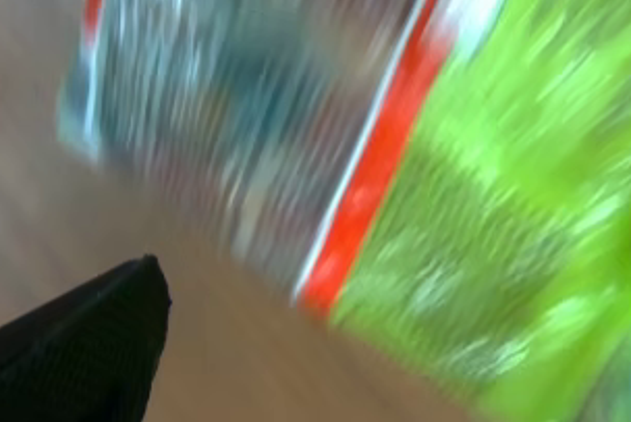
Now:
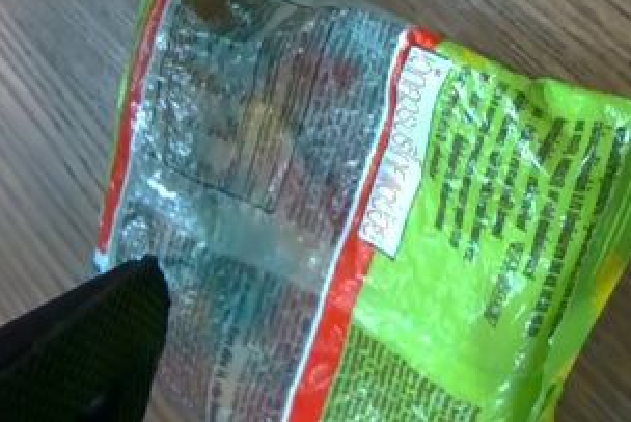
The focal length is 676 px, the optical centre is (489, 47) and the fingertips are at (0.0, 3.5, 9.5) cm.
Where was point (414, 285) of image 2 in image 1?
[500, 88]
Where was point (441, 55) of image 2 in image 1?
out of view
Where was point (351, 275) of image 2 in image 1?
[414, 82]
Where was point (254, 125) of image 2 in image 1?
out of view
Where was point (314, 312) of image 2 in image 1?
[363, 123]
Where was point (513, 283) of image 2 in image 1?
out of view
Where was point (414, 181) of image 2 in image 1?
out of view
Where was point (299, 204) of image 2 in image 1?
out of view
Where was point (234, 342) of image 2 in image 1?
[261, 152]
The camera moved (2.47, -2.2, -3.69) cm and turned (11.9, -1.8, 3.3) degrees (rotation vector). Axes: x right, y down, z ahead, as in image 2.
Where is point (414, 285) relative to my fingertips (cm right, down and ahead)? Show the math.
Same point in image 1: (500, 88)
Lens distortion: small
Corrected for the turn = (500, 88) rotated by (-11.9, 1.8, -3.3) degrees = (529, 232)
Shift in x = 529 − 414 = 115 px
Pixels from centre = 529 − 489 = 40 px
Depth = (focal length × move right − pixels from centre × move ahead) / shift = (676 × 2.47 − 40 × (-3.69)) / 115 = (1669.72 − (-147.6)) / 115 = 1817.32 / 115 = 15.8 cm
Right of the camera = (x − centre x) × depth / focal length = (414 − 489) × 15.8 / 676 = -1.8 cm
Down from the camera = (y − centre y) × depth / focal length = (285 − 47) × 15.8 / 676 = 5.6 cm
Offset = (right, down, depth) − fingertips = (-1.8, 5.6, 15.8) − (0.0, 3.5, 9.5) = (-1.8, 2.1, 6.3) cm
Is that point where the fingertips would close? no
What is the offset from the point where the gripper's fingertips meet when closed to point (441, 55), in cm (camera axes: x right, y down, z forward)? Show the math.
Same point in image 1: out of view, so can't triangulate
Estimated depth ≈ 15.4 cm
Right of the camera = (x − centre x) × depth / focal length = (441 − 489) × 15.4 / 676 = -1.1 cm
Down from the camera = (y − centre y) × depth / focal length = (55 − 47) × 15.4 / 676 = 0.2 cm
Offset = (right, down, depth) − fingertips = (-1.1, 0.2, 15.4) − (0.0, 3.5, 9.5) = (-1.1, -3.3, 5.9) cm
Is that point where the fingertips would close? no
